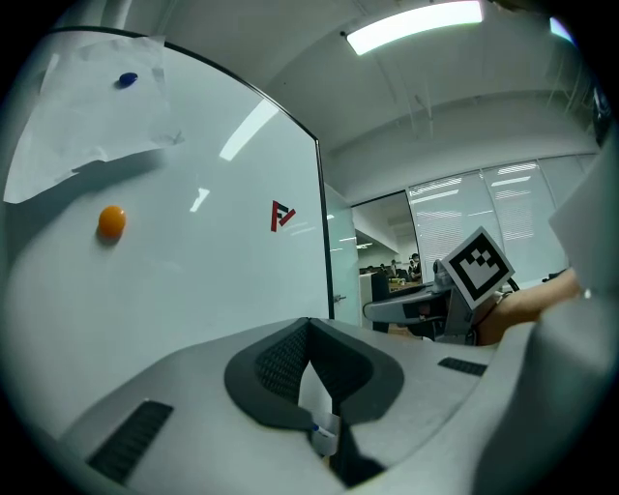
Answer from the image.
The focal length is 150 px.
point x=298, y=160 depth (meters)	0.323
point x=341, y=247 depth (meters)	1.977
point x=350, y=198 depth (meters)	2.415
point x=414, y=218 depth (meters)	1.784
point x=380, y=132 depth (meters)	2.003
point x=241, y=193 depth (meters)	0.198
